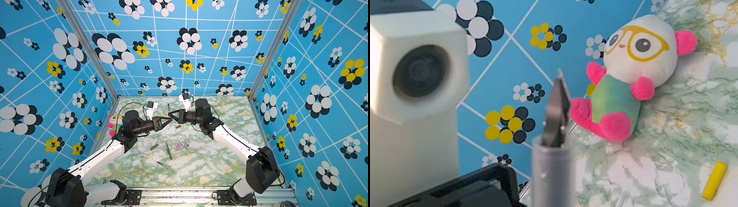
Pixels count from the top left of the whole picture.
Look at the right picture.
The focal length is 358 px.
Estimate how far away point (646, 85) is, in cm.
50.4
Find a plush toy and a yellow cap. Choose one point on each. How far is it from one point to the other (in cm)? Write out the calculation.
Plush toy: at (630, 78), depth ≈ 51.7 cm
Yellow cap: at (714, 180), depth ≈ 39.6 cm
Gap in the image plane ≈ 12.5 cm
Depth gap = 51.7 − 39.6 = 12.1 cm
Total distance = √(gap in the image plane² + depth gap²) = √(12.5² + 12.1²) = 17.4 cm
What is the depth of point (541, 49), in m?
0.68
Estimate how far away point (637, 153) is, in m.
0.51
